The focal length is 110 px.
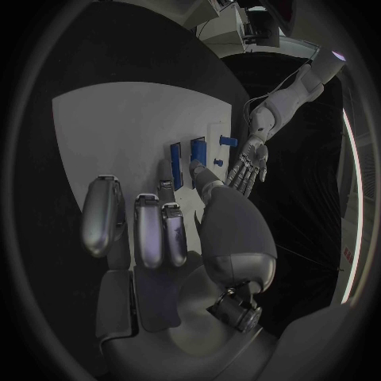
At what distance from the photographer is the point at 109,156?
0.300 ft

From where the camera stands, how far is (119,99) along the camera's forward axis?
84mm

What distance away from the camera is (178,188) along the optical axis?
163mm

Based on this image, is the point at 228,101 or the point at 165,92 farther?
the point at 228,101

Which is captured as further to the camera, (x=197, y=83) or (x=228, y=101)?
(x=228, y=101)

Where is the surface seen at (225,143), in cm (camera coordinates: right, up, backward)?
(9.4, 9.3, -25.2)

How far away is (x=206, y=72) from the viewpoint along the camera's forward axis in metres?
0.176

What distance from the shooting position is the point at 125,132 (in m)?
0.098

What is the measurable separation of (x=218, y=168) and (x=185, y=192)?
13.6 cm

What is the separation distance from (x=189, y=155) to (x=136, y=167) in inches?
3.25

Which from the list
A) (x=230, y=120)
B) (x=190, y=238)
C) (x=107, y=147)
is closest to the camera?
(x=107, y=147)

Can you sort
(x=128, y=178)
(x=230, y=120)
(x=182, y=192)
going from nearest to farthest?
1. (x=128, y=178)
2. (x=182, y=192)
3. (x=230, y=120)

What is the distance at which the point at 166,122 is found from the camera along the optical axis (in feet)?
0.448

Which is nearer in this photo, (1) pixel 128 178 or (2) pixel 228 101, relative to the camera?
(1) pixel 128 178

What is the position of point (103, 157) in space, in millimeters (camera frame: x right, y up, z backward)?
(-85, 26, -86)

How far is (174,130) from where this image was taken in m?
0.151

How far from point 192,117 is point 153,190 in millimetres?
124

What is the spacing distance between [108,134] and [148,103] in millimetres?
56

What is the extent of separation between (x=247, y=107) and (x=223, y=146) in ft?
1.311

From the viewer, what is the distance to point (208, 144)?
0.223 meters

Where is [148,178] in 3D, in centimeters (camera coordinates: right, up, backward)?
(-5.1, 1.3, -13.5)

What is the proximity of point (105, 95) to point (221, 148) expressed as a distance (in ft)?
0.914

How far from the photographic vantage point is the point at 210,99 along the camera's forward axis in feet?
0.673
